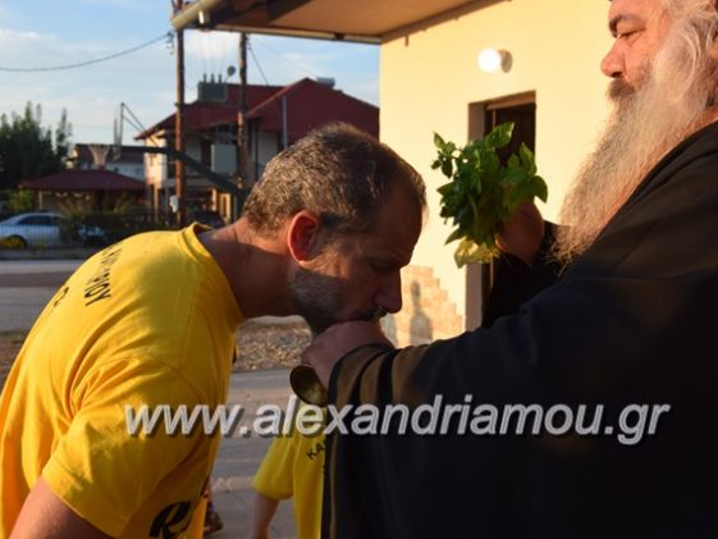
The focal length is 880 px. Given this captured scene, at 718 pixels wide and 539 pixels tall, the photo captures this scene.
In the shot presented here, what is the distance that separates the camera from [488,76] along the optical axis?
285 inches

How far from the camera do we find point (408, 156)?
8.60m

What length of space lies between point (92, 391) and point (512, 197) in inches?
71.9

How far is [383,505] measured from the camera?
144cm

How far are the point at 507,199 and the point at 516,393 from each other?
1873 millimetres

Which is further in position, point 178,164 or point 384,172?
point 178,164

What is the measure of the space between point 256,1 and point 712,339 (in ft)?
24.8

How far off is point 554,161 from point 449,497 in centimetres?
547

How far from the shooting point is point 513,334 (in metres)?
1.33

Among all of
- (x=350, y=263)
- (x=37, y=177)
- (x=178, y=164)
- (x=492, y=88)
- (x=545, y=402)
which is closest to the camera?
(x=545, y=402)

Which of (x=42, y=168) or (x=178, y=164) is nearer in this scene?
(x=178, y=164)

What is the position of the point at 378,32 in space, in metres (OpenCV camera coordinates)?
(0.20, -2.41, 8.88)

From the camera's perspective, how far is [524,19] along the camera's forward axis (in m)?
6.72

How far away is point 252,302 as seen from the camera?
207cm

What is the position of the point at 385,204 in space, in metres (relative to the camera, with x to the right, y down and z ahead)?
(0.06, -0.15, 2.02)

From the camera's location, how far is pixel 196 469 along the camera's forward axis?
1860 mm

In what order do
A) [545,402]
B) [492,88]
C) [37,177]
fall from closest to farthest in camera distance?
[545,402]
[492,88]
[37,177]

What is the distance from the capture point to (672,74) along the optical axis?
5.44 ft

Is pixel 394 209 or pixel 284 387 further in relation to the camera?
pixel 284 387

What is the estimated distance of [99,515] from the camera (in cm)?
159

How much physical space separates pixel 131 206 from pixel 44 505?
119 ft

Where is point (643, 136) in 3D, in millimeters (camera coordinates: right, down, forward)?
(558, -262, 1701)

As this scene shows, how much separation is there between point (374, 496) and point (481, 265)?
619 centimetres
